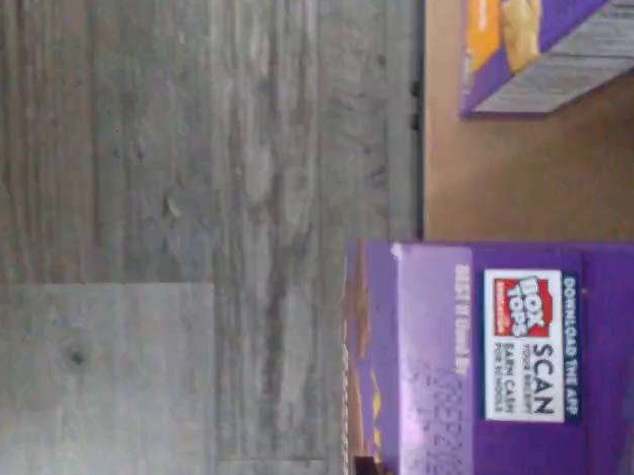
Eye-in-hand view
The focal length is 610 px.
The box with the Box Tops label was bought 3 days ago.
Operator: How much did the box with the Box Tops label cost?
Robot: I can't tell its price from the photo.
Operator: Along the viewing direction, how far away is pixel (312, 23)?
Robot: 16.8 inches
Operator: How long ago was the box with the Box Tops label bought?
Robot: 3 days ago
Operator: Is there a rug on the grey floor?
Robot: No, no rug is visible.
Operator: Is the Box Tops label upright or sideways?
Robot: The Box Tops label is turned sideways.
